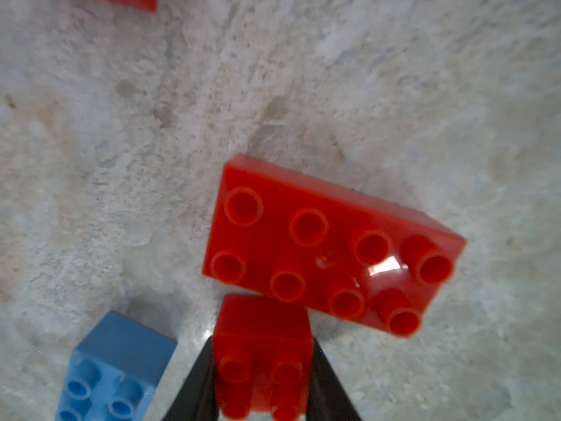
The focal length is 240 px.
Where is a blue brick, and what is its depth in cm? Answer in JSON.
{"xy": [119, 352], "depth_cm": 8.9}
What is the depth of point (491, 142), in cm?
7.0
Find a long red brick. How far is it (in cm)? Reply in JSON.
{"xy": [328, 239], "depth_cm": 6.1}
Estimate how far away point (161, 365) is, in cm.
9.2
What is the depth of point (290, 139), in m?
0.074
